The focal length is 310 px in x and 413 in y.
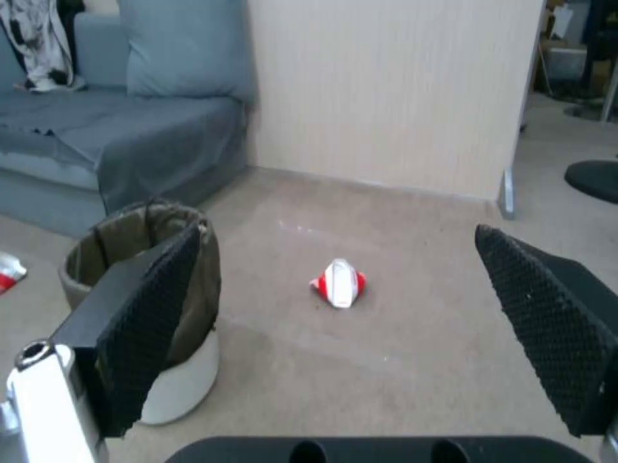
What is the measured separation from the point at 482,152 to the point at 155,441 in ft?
4.392

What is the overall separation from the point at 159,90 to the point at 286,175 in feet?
2.173

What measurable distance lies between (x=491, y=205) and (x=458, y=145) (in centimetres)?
23.4

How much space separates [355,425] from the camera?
58.2 centimetres

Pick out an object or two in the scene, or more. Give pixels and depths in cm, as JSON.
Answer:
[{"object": "trash bin", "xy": [201, 308], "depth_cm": 56.8}, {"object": "crushed red-and-white cup", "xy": [337, 283], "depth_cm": 83.5}]

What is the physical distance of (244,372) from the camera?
0.687 m

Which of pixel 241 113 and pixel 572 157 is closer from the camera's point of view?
pixel 241 113

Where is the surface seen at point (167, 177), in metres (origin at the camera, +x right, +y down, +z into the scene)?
(-0.519, -0.152, 1.140)

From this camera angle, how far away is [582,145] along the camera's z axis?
200.9 cm

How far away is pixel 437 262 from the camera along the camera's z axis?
3.298 ft

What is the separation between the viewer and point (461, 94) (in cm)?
124.8

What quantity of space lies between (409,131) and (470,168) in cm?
28.4

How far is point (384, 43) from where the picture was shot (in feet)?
4.201

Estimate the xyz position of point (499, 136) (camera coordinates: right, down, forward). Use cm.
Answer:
(75.4, -29.0, 125.4)

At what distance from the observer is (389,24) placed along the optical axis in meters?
1.251

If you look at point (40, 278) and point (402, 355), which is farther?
point (40, 278)

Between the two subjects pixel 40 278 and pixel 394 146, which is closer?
pixel 40 278

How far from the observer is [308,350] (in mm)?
731
